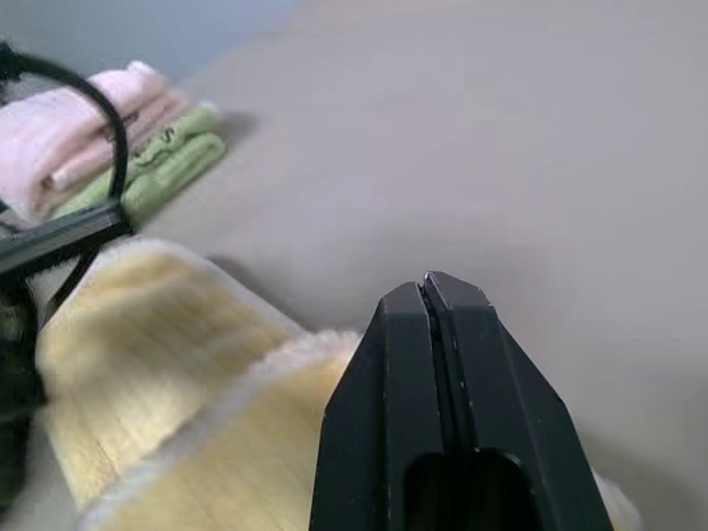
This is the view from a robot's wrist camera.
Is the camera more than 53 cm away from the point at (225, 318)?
no
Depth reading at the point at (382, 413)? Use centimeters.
I'd say 6.5 cm.
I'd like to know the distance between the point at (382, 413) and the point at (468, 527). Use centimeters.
My estimate is 1.7 cm.
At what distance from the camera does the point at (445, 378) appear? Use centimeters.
6.9 cm or so.
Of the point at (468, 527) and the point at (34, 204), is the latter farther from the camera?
yes
